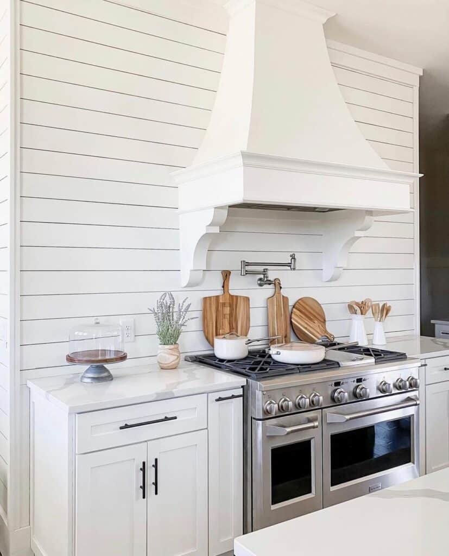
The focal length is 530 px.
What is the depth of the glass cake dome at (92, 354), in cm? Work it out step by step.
Opposite edges: (96, 319), (96, 383)
Real size ≈ 29.0 cm
Apparent size = 383 − 319 = 64 px
Distance from the camera = focal length × real size / apparent size = 530 × 29.0 / 64 = 240.2 cm
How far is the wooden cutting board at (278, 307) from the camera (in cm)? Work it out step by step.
Opposite edges: (275, 278), (280, 343)
Real size ≈ 39.1 cm
Apparent size = √((280 − 275)² + (343 − 278)²) = 65 px
Distance from the camera = focal length × real size / apparent size = 530 × 39.1 / 65 = 318.8 cm
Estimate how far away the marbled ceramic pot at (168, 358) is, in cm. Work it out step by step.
Opposite edges: (168, 345), (168, 370)
Real size ≈ 12.3 cm
Apparent size = 370 − 345 = 25 px
Distance from the camera = focal length × real size / apparent size = 530 × 12.3 / 25 = 260.8 cm
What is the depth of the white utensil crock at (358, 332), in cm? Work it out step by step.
Opposite edges: (359, 315), (359, 345)
Real size ≈ 19.3 cm
Apparent size = 345 − 315 = 30 px
Distance from the camera = focal length × real size / apparent size = 530 × 19.3 / 30 = 341.0 cm
